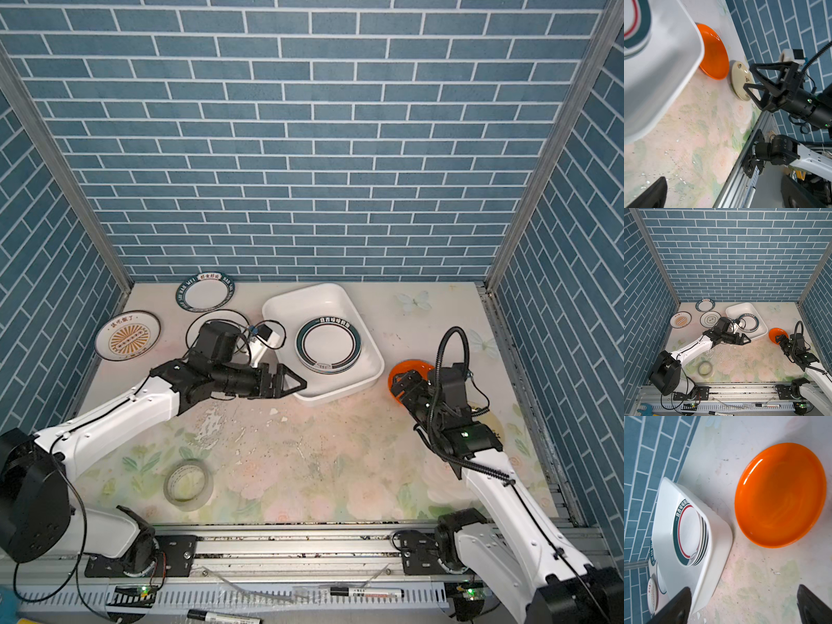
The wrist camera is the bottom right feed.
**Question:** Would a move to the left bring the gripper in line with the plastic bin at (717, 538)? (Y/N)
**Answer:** Y

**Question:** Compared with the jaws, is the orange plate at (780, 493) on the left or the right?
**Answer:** Confirmed: right.

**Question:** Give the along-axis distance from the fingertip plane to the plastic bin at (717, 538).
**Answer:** About 11.3 cm along the axis.

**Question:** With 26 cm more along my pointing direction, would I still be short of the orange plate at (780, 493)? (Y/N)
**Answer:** N

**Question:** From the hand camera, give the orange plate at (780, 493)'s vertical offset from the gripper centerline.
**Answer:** Nudge it 4.5 cm up.

